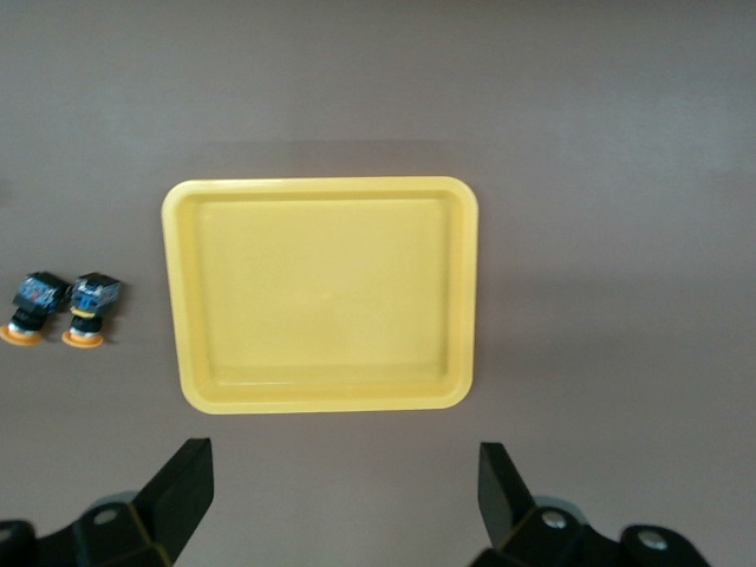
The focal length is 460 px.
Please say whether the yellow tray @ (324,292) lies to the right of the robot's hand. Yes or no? No
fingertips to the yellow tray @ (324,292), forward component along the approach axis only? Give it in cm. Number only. 37
